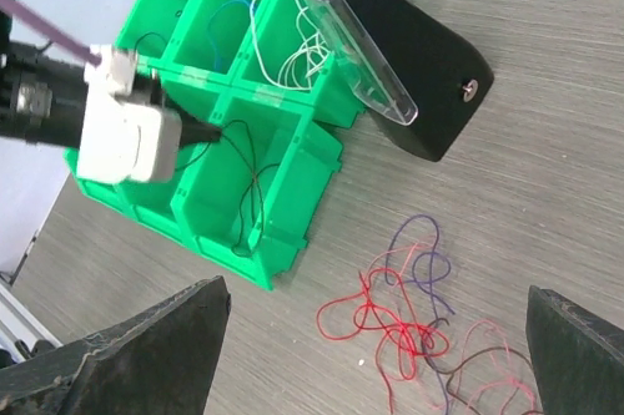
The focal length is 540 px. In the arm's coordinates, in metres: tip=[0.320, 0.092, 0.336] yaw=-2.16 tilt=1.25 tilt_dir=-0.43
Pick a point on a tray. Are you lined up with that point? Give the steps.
Tray: at (296, 228)
Spot straight below the gripper: (561, 378)
Error right in the picture: about -0.238 m
Error up in the picture: about 0.153 m
Picture right, in the arm's axes = (cos(yaw), sin(yaw)) = (cos(-2.16), sin(-2.16)) = (-0.556, -0.831)
Picture up, in the arm's axes = (-sin(yaw), cos(yaw)) = (0.831, -0.556)
Move = error right * picture right + error up * picture up = -0.238 * (-0.556, -0.831) + 0.153 * (0.831, -0.556) = (0.259, 0.113) m
New position = tip + move = (0.320, 0.092) + (0.259, 0.113) = (0.579, 0.205) m
Distance to move = sqrt(0.259^2 + 0.113^2) = 0.283 m
Lined up (within 0.02 m)? 0.283 >= 0.02, so no
